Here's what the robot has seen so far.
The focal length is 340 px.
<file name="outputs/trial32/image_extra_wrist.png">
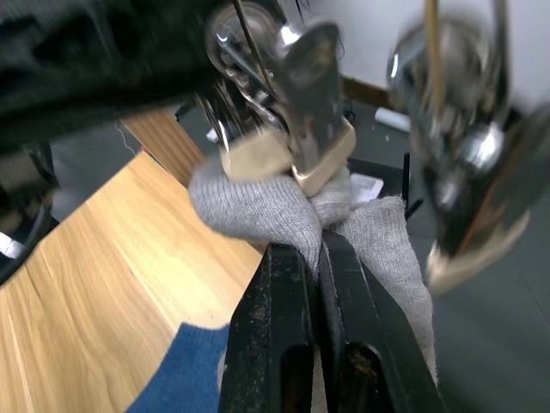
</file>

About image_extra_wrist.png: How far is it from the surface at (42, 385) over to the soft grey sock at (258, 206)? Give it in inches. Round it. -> 14 inches.
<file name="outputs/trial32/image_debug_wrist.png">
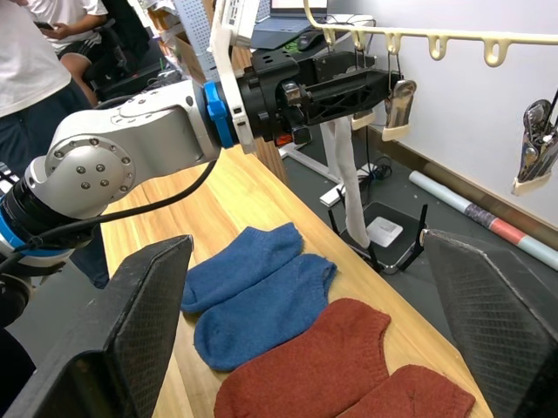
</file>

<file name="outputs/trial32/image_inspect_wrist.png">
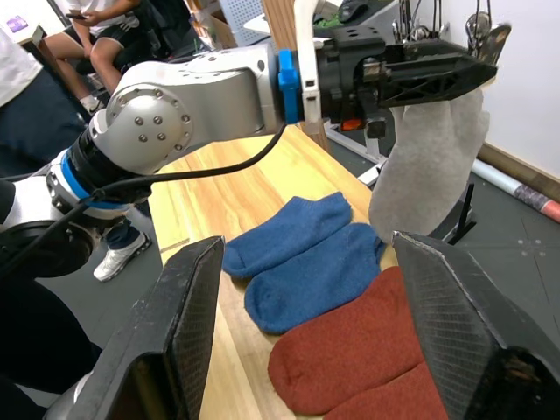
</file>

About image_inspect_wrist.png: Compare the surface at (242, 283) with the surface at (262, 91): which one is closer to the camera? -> The surface at (262, 91).
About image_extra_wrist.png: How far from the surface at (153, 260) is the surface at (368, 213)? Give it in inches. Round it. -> 12 inches.
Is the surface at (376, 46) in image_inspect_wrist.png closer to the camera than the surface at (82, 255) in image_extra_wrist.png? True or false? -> True.
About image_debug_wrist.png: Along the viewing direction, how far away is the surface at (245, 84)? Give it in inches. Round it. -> 9 inches.
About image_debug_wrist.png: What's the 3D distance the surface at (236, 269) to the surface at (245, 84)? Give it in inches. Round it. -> 10 inches.
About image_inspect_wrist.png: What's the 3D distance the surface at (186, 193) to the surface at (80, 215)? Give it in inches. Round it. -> 12 inches.
